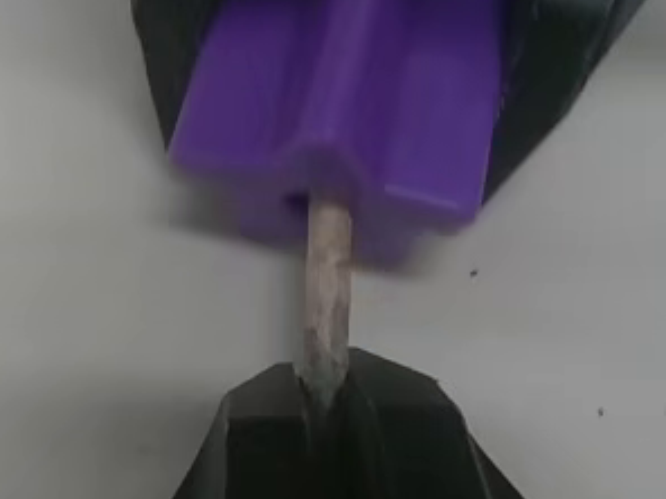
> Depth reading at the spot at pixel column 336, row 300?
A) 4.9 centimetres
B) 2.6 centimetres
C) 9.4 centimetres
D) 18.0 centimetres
C
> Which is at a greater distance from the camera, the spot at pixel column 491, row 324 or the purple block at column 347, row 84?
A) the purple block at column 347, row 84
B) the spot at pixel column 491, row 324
B
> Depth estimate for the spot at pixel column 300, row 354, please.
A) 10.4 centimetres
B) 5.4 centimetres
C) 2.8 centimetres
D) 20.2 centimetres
A
